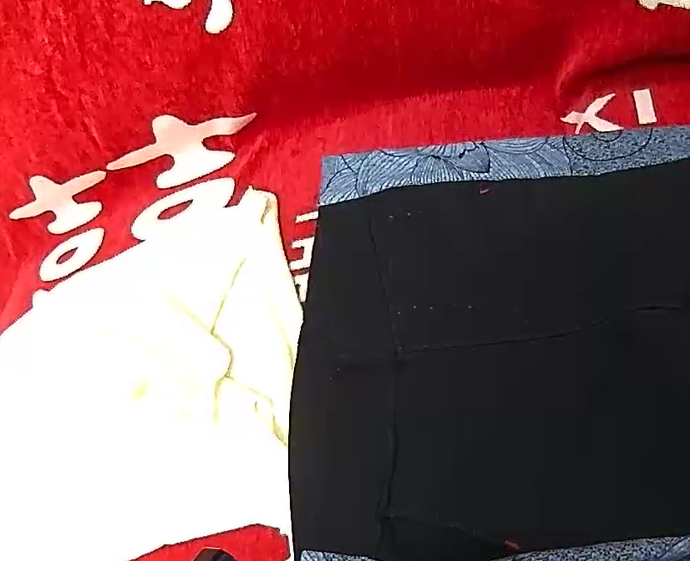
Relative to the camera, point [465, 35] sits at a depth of 45 cm.
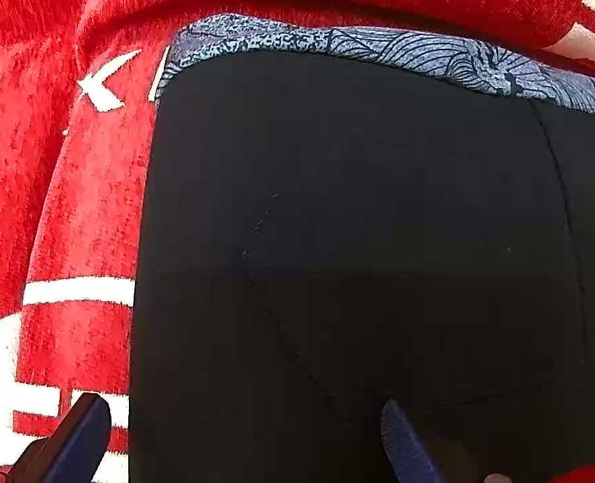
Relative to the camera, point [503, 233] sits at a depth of 15 cm.
